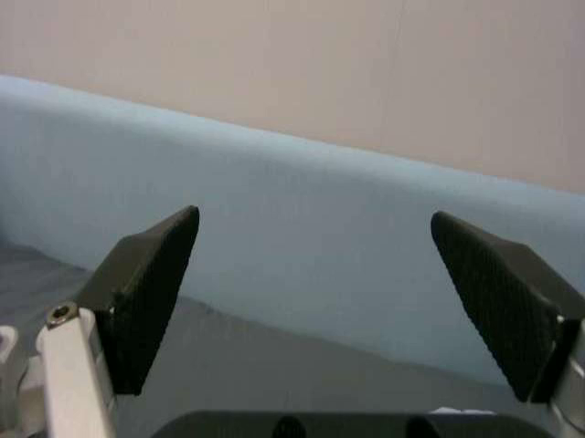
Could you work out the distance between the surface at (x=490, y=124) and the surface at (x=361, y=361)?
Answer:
About 0.541 m, straight-line.
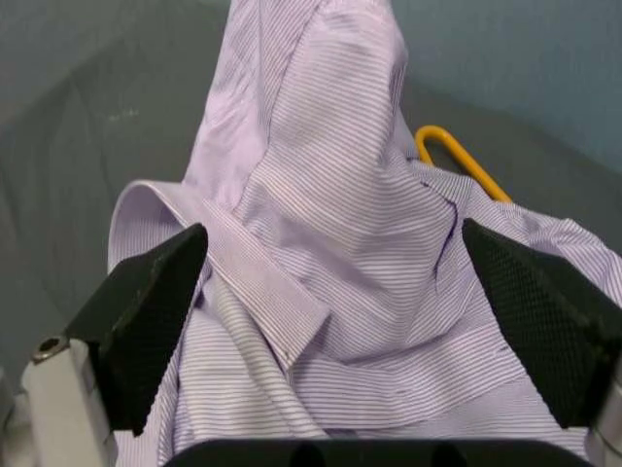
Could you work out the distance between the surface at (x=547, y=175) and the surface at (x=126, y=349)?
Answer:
About 0.450 m, straight-line.
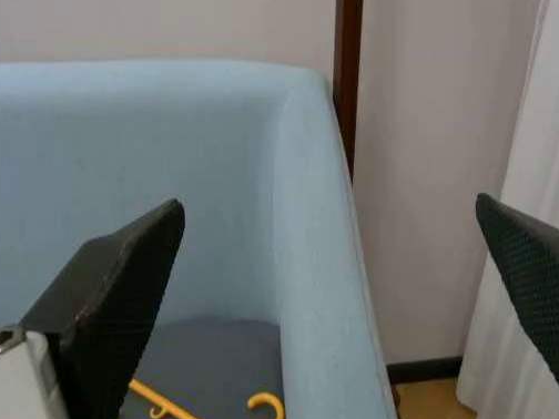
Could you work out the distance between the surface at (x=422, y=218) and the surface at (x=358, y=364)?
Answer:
About 0.597 m, straight-line.
